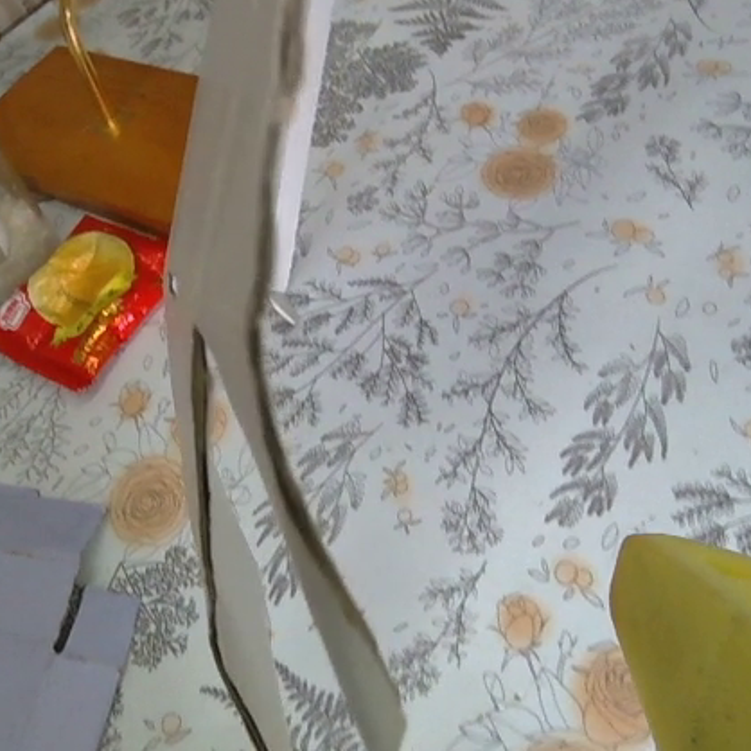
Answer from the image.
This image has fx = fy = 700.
- the red snack bag long side (centimeters): 9.5
- the red snack bag z distance from camera (centimeters): 37.0
